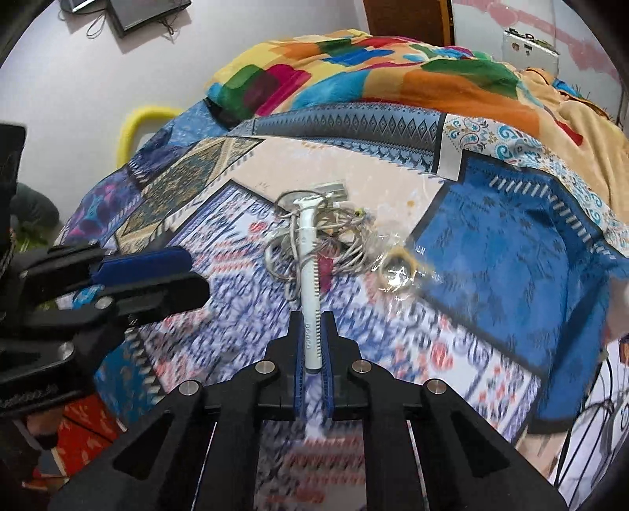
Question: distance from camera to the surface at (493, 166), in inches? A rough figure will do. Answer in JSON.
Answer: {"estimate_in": 7}

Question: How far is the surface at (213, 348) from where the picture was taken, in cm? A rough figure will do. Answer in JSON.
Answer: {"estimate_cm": 15}

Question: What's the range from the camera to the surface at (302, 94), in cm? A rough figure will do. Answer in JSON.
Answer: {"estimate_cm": 36}

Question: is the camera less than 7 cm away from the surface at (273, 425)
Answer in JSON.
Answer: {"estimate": false}

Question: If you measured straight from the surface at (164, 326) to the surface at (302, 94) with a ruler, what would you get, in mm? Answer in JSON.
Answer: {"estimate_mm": 412}

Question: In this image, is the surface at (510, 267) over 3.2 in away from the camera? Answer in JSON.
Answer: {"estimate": true}

